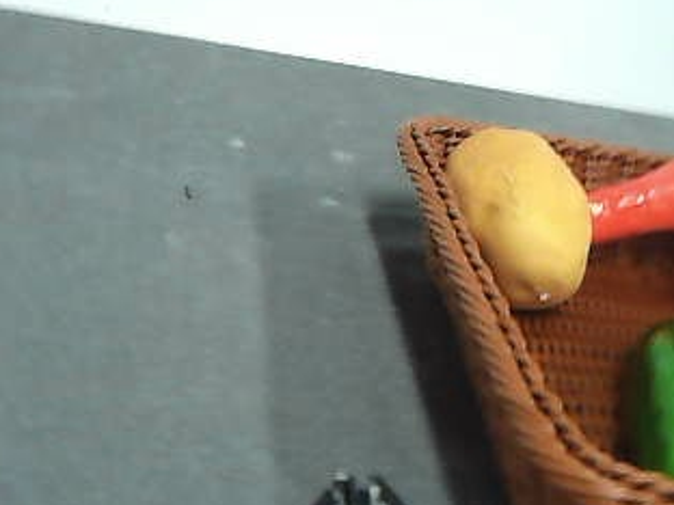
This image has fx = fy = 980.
Where along the depth axis is point x=322, y=257, counting from the camera?
In this image, the depth of point x=322, y=257 is roughly 18.1 inches.
How far do you reckon point x=273, y=314 is from point x=314, y=417?
The estimated distance from point x=314, y=417 to point x=273, y=314 is 2.7 inches.
Of point x=72, y=348 and point x=171, y=108, which one is farther from the camera?
Measured from the camera, the farther of point x=171, y=108 and point x=72, y=348 is point x=171, y=108.
Need depth of point x=273, y=314 from the camera.
Relative to the camera, point x=273, y=314 sits at a depth of 16.1 inches.
Need depth of point x=463, y=132 from the camera.
The camera is separated from point x=463, y=132 by 19.1 inches.
